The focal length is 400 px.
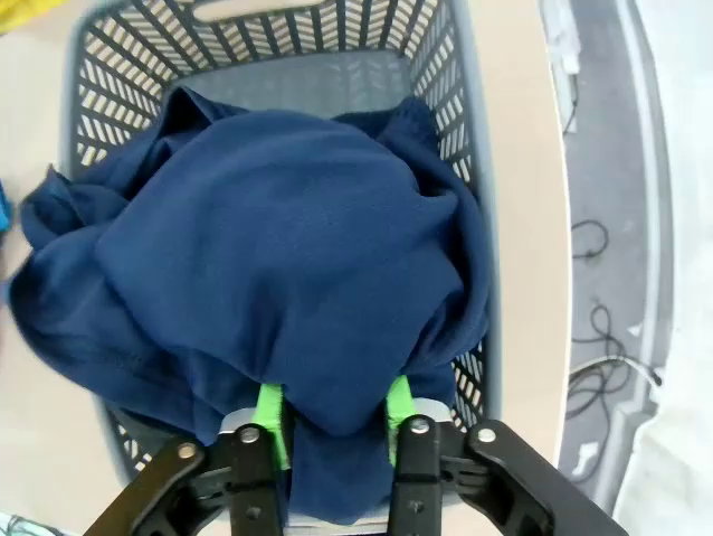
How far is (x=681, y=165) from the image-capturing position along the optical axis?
105.2cm

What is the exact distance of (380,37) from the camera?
266 millimetres

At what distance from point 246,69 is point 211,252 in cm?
22.9

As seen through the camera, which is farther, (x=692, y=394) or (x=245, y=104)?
(x=692, y=394)

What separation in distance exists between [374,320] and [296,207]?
4.0 cm

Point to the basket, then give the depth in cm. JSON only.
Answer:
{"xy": [446, 90], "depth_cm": 20.9}

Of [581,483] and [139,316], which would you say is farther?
[581,483]

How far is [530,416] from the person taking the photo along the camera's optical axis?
1.067 feet

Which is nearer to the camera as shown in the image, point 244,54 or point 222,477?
point 222,477

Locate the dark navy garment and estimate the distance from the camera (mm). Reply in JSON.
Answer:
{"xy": [279, 246], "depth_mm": 115}

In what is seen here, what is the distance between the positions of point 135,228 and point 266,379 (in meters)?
0.069

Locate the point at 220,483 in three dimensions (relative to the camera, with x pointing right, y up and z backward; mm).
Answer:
(-34, -54, -89)

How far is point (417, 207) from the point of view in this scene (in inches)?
4.98

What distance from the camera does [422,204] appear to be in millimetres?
128

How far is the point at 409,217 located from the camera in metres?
0.124

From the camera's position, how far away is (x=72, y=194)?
0.154 meters

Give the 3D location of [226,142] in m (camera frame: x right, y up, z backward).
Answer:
(-0.048, 0.046, -0.141)

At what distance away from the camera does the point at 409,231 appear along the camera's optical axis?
12.3 centimetres

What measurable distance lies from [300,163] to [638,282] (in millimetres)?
1504
